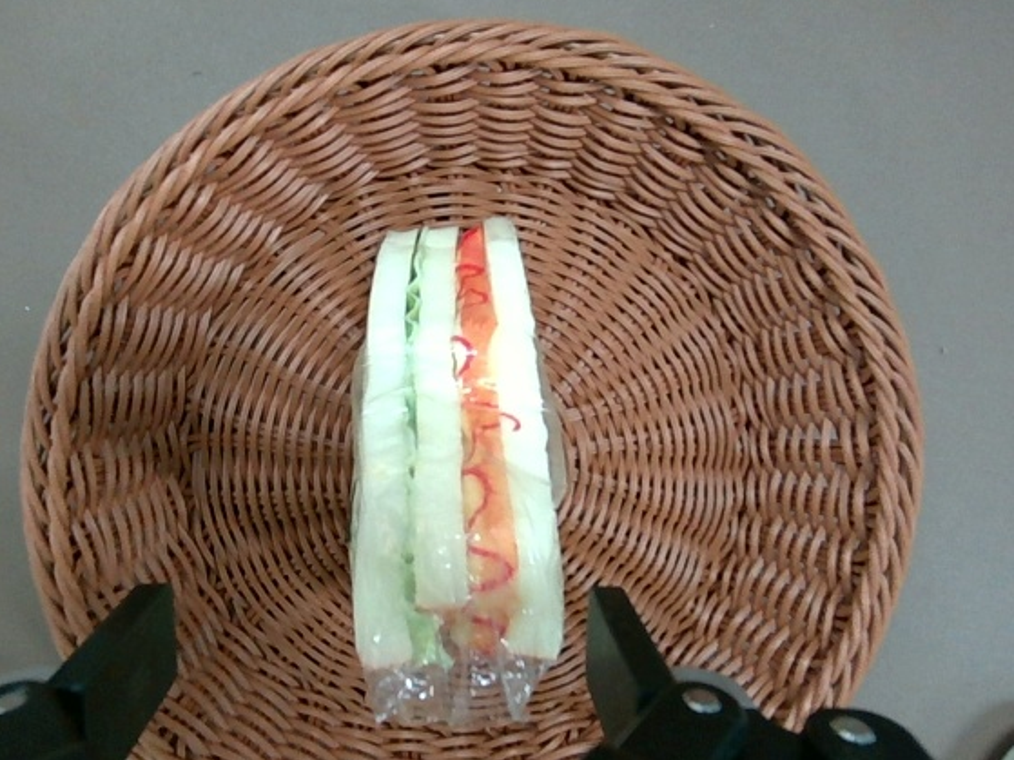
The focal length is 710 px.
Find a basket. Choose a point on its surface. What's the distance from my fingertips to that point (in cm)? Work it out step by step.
Where the fingertips would meet: pixel (386, 599), depth ≈ 16.3 cm
Basket: pixel (178, 347), depth ≈ 25.3 cm
Forward = object depth - fingertip depth = 25.3 - 16.3 = 9.0 cm
Right of the fingertips ≈ -8.1 cm
Down from the fingertips ≈ -6.2 cm
Total distance = √(forward² + right² + down²) = √(9.0² + (-8.1)² + (-6.2)²) = 13.6 cm
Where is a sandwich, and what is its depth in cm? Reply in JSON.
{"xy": [454, 476], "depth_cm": 17.7}
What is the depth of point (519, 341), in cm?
20.8
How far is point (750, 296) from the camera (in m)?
0.258
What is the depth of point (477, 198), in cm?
26.4
